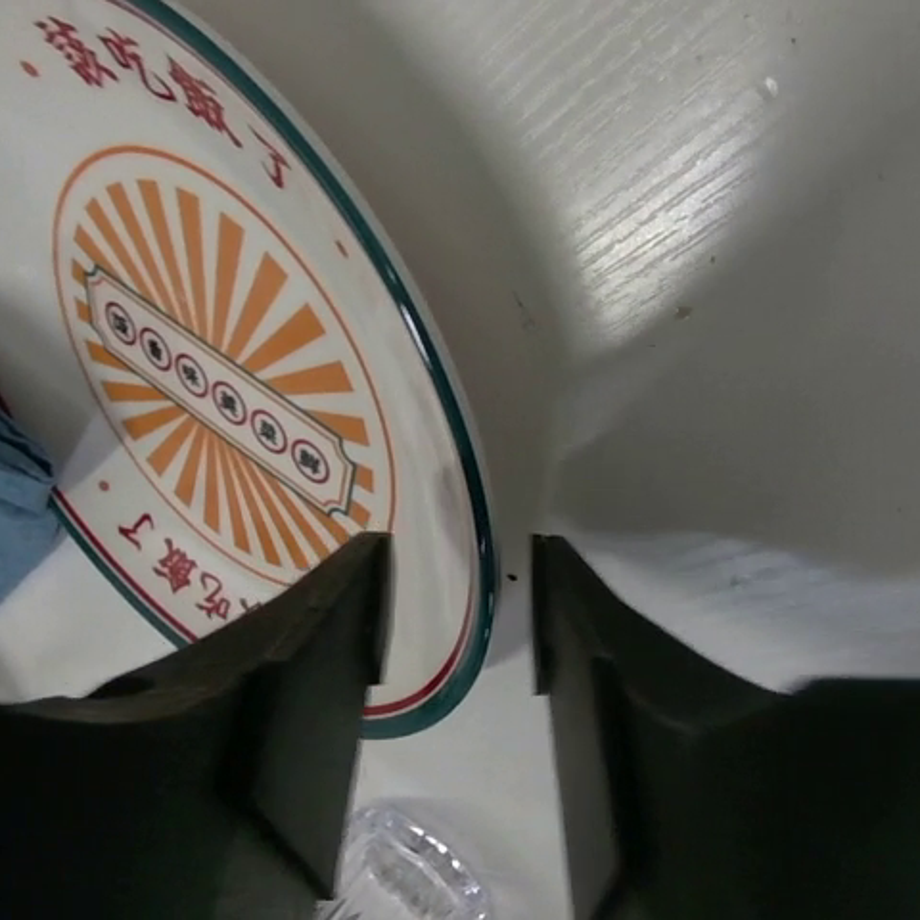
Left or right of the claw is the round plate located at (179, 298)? left
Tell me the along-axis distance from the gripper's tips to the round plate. 6.7 centimetres
